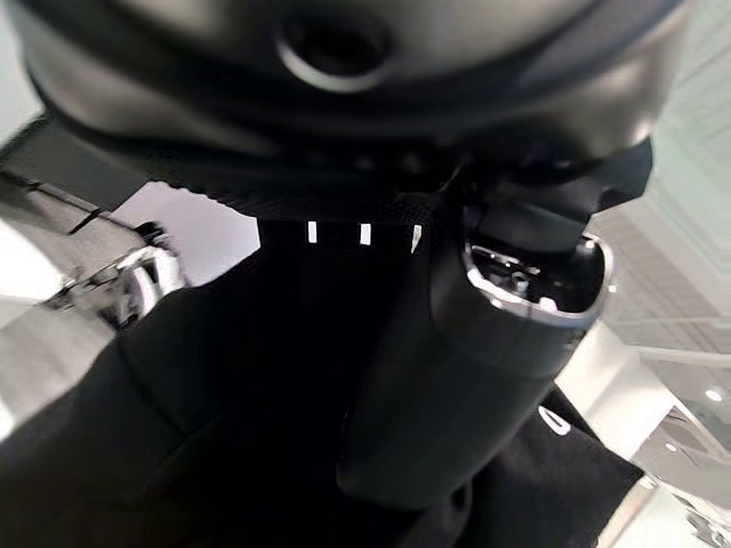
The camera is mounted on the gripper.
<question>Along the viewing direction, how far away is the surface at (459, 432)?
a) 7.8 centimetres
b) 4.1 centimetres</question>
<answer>a)</answer>
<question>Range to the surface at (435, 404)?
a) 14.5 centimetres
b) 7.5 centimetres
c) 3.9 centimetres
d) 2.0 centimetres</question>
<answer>b)</answer>
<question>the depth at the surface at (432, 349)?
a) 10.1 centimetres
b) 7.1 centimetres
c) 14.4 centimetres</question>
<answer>b)</answer>
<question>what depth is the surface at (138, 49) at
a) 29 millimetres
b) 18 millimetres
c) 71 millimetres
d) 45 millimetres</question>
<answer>d)</answer>
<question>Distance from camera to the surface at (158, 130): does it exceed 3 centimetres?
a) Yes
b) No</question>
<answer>a)</answer>
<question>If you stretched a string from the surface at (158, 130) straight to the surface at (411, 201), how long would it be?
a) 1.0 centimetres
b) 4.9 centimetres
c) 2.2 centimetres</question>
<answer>b)</answer>
